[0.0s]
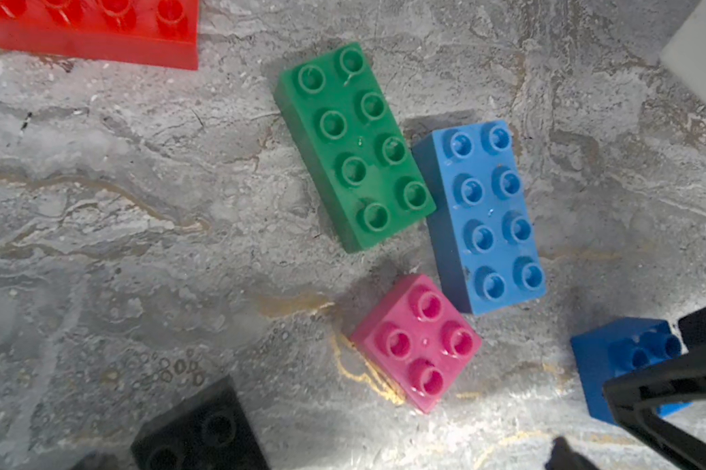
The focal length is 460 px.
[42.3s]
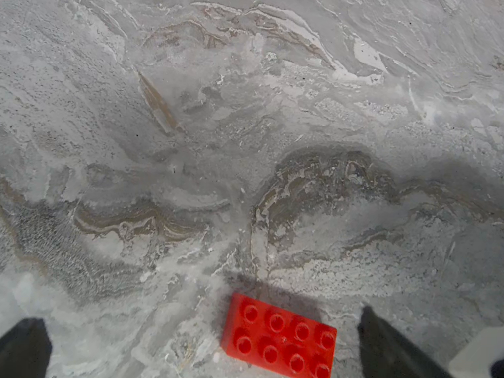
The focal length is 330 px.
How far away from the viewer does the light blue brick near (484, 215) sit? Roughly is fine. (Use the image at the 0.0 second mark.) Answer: 17cm or so.
